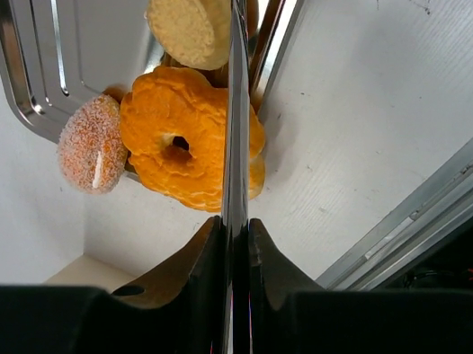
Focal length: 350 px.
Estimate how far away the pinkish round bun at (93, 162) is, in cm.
35.4
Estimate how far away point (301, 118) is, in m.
0.286
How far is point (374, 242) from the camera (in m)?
0.356
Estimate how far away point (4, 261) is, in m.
0.716
